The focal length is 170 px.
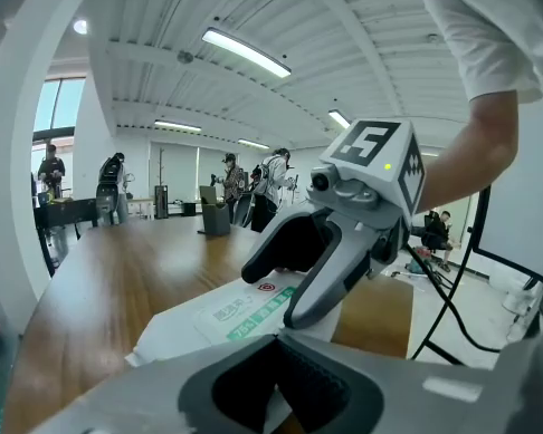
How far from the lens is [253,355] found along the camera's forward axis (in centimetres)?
6.5

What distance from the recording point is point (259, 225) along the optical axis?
2.125 metres

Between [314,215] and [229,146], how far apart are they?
6.012 m

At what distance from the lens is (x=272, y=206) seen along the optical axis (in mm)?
2075

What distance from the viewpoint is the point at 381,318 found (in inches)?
7.33

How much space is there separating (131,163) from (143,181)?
67.4cm

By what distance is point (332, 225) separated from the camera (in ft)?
0.441

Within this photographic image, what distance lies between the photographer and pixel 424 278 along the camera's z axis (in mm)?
1996

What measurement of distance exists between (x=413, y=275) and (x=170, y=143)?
6833 mm

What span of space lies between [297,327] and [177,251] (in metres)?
0.373

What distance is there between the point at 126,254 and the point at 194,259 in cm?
17.2

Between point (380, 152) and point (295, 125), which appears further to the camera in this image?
point (295, 125)

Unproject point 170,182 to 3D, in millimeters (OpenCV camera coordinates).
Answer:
(-3174, -1187, 4927)

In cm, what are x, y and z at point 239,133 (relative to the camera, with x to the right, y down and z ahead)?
(-91.1, -248.1, 479.3)

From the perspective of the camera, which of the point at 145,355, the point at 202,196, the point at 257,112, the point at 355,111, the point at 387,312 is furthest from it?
the point at 257,112

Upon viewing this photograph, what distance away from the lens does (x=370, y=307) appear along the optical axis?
21.3 cm

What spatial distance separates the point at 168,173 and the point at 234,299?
19.374 feet

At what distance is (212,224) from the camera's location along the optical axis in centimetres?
53.8

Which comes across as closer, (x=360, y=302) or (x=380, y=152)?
(x=380, y=152)

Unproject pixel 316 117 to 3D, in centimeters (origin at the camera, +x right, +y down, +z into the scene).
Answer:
(101.3, -228.6, 362.4)

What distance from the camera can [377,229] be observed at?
11.1cm

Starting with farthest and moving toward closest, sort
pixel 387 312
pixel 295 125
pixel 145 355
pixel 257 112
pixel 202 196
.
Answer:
pixel 295 125 → pixel 257 112 → pixel 202 196 → pixel 387 312 → pixel 145 355

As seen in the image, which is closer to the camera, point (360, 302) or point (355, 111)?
point (360, 302)
